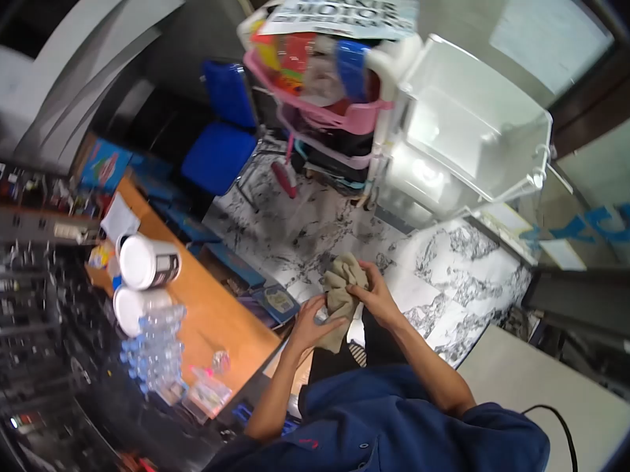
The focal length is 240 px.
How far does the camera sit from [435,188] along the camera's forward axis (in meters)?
0.826

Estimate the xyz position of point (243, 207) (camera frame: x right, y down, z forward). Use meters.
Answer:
(-0.521, -0.209, 1.731)

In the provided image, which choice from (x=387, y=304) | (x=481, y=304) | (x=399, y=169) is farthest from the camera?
(x=481, y=304)

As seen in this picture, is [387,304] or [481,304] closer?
[387,304]

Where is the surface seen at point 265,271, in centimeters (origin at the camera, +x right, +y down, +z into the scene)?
(-35.1, 25.2, 170.9)

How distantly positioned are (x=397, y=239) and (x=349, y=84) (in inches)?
49.59

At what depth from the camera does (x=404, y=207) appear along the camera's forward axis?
3.808 ft

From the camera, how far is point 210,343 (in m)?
0.864

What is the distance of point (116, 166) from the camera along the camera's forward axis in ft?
4.168

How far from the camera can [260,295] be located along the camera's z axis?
1292 mm

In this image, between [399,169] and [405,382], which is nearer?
[405,382]

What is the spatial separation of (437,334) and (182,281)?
1.608m

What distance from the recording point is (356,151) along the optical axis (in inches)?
31.77

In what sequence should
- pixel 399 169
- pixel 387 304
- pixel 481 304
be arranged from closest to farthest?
pixel 387 304 → pixel 399 169 → pixel 481 304

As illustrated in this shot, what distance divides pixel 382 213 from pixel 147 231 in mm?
1345

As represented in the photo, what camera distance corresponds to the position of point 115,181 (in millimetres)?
1280

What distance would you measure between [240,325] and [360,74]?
2.788ft

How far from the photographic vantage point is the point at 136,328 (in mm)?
713

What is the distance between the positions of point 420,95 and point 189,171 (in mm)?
1320

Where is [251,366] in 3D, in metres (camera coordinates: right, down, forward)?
(-0.237, 0.494, 0.805)

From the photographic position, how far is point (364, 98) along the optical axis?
0.428 m

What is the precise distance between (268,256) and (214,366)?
1.009m
